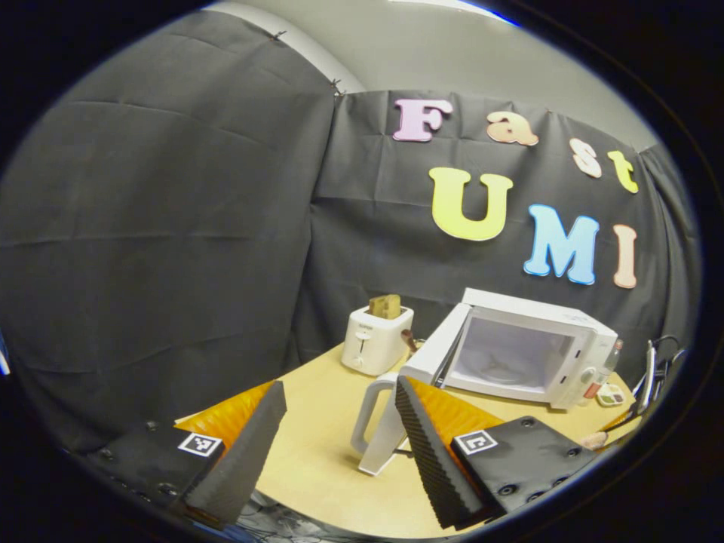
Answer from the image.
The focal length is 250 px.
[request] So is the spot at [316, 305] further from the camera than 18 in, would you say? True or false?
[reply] True
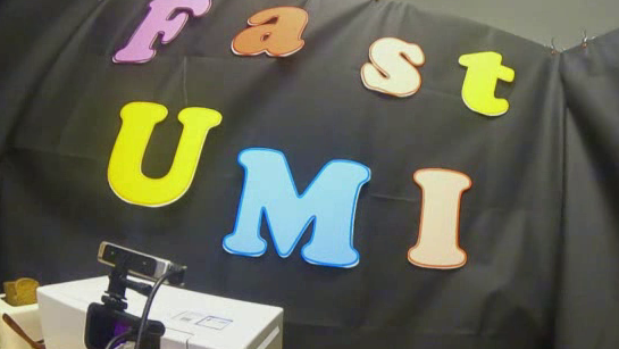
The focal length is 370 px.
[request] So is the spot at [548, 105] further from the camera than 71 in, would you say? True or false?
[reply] False
